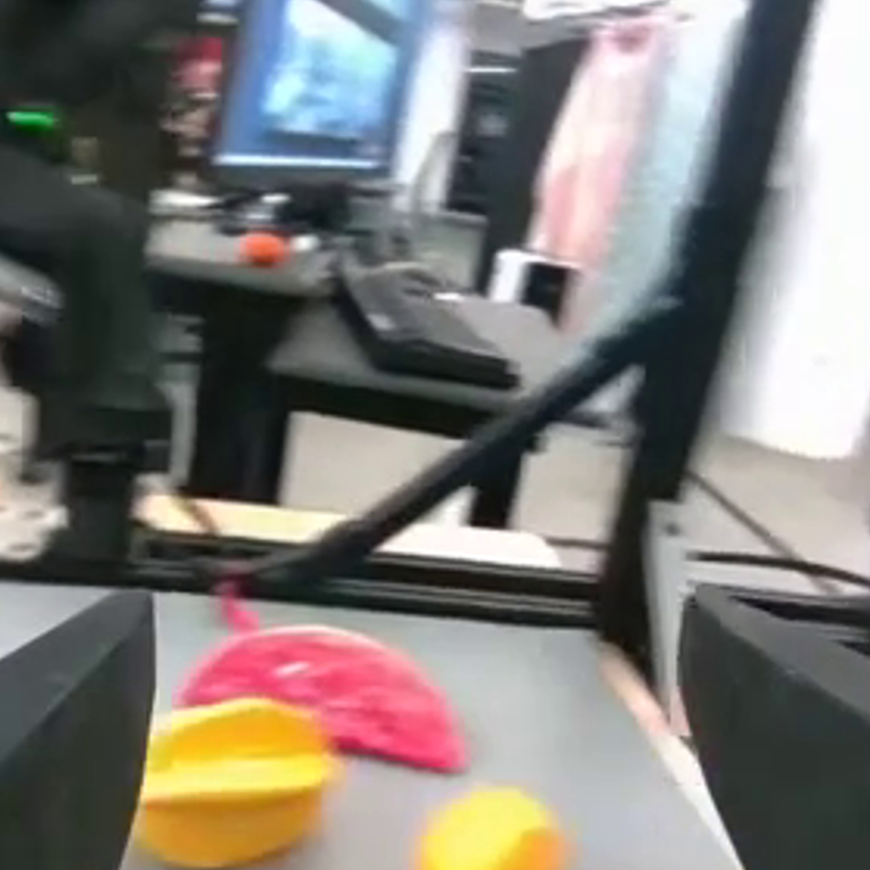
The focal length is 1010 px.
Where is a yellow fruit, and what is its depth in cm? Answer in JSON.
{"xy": [241, 756], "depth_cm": 44.2}
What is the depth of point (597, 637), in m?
0.690
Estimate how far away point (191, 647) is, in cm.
59.8
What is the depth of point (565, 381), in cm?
64.4
